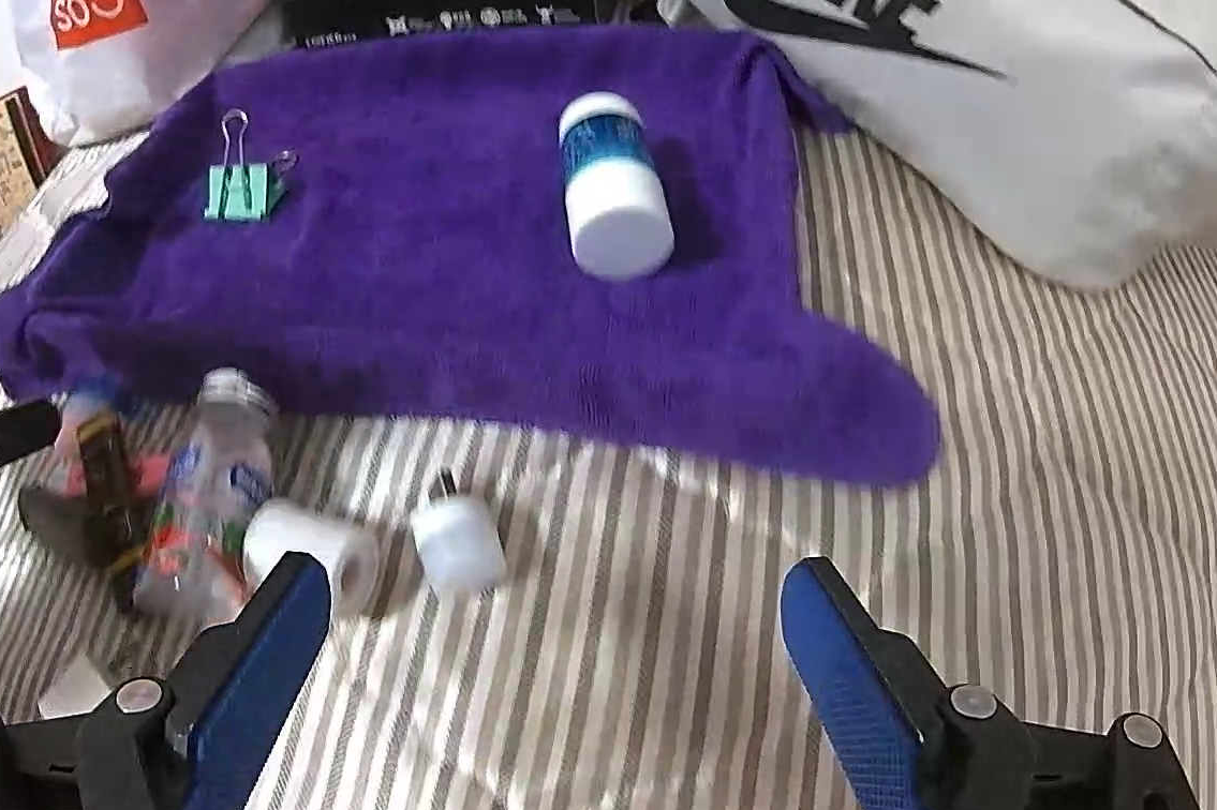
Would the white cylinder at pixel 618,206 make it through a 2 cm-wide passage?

no

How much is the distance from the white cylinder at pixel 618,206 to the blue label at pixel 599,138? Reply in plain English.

distance from the white cylinder at pixel 618,206 to the blue label at pixel 599,138 is roughly 3.6 cm

